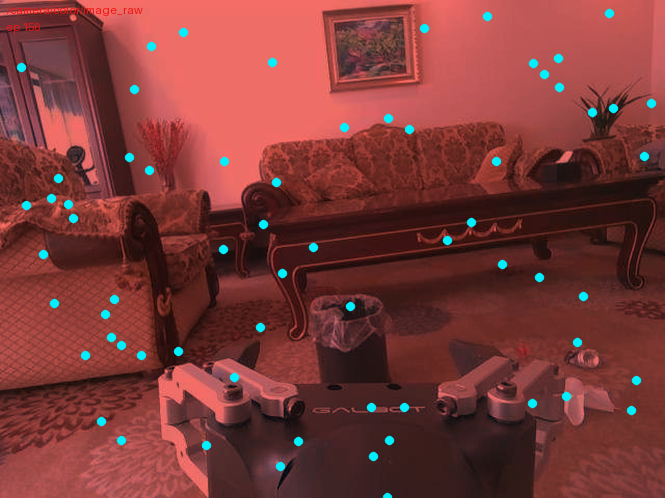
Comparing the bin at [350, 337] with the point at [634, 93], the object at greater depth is the point at [634, 93].
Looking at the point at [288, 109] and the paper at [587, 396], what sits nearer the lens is the paper at [587, 396].
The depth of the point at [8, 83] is 2.98 m.
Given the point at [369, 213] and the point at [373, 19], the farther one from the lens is the point at [373, 19].
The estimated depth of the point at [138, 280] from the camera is 1.26 m.
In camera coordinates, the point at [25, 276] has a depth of 1.31 m.
